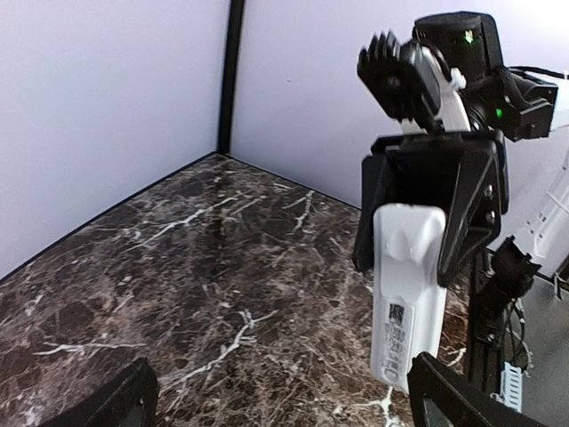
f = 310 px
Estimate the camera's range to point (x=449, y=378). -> 6.9 centimetres
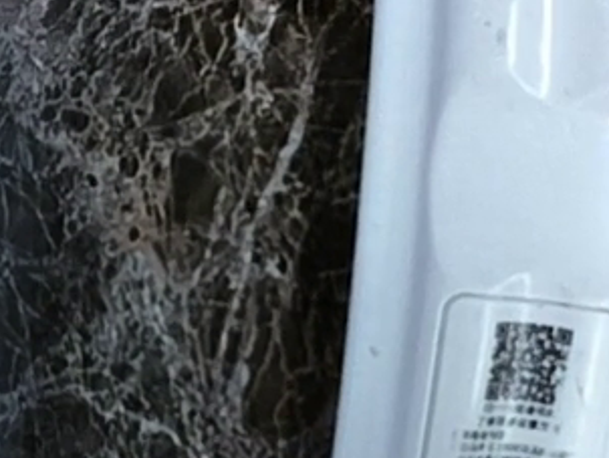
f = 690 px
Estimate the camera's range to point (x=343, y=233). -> 11.5 centimetres
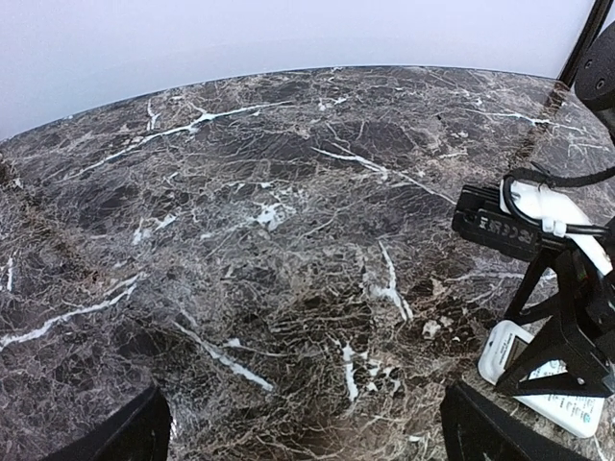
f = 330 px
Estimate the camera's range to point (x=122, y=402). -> 18.7 centimetres
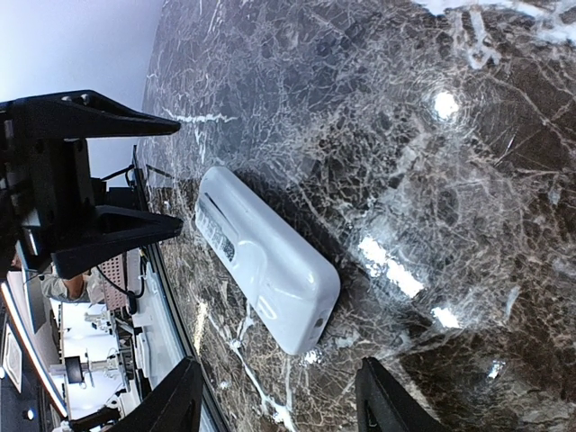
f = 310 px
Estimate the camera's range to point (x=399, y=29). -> 9.3 centimetres
